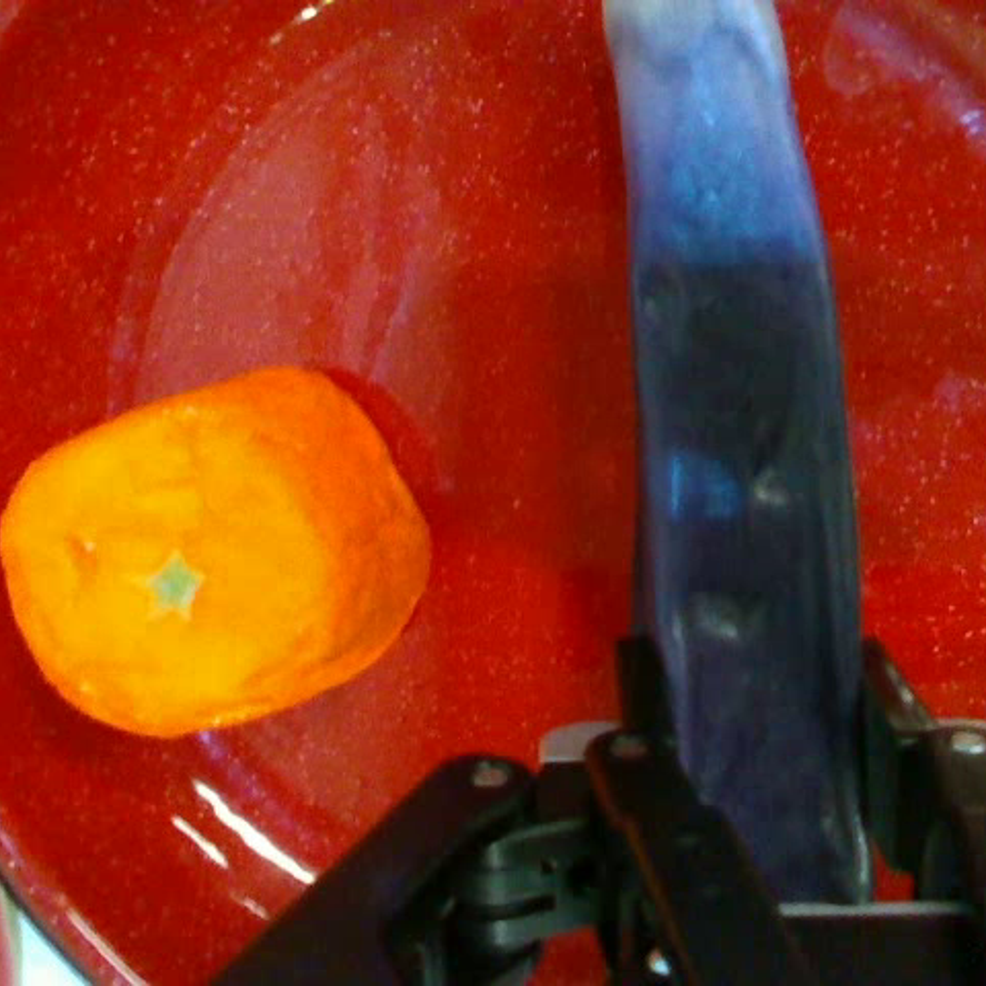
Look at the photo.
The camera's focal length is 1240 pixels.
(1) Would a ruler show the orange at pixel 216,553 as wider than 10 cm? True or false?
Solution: false
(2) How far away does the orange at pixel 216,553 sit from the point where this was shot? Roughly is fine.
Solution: Looking through the camera, the orange at pixel 216,553 is about 19 cm away.
